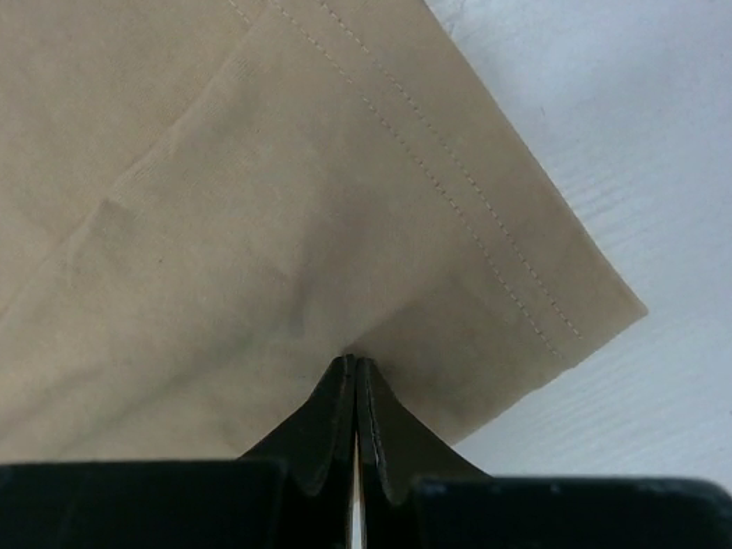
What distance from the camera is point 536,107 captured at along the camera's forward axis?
131 mm

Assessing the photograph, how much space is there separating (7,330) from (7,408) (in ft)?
0.080

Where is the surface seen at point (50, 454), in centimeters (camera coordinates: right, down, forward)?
(-9.5, 5.5, 16.1)

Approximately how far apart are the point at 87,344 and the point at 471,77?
0.122m

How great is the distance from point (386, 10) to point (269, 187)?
0.049 metres

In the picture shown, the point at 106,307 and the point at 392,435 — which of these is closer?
the point at 392,435

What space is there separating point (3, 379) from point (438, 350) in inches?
4.84

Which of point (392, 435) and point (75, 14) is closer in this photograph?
point (392, 435)

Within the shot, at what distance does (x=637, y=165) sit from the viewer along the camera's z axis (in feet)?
0.443

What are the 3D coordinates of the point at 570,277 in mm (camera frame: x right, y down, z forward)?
(53, 1, 143)

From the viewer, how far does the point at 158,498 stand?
3.2cm

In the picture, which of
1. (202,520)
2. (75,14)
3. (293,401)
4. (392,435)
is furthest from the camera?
(293,401)

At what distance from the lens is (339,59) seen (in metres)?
0.130

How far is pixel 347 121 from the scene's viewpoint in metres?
0.133

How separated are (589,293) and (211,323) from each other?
100 millimetres

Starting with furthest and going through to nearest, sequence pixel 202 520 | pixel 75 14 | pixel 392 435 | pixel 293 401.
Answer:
pixel 293 401 > pixel 75 14 > pixel 392 435 > pixel 202 520

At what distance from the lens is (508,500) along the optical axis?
0.105 ft

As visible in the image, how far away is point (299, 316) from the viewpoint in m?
0.147

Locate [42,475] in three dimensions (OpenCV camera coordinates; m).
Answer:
(-0.020, 0.012, 0.033)

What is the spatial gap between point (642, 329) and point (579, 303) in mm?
20

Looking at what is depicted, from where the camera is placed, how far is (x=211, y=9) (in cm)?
12.9

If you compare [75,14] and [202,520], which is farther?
[75,14]

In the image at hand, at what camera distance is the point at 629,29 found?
0.126 meters
